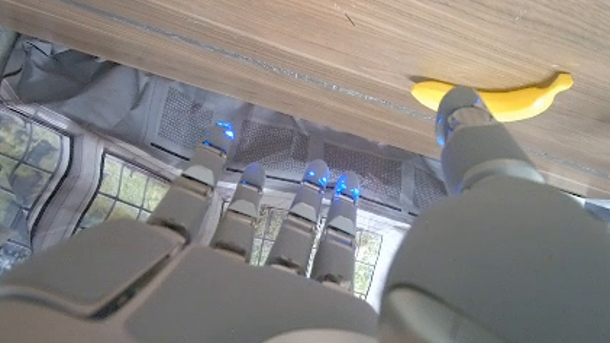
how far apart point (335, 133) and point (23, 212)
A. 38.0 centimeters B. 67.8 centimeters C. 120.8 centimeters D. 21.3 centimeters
B.
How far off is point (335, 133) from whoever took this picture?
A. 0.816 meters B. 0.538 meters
A.
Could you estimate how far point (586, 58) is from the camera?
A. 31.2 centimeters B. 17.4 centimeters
A.
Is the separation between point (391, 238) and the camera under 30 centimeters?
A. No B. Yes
A.
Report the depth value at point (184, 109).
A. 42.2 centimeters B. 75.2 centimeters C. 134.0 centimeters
B.
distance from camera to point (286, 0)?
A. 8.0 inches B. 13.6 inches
B.
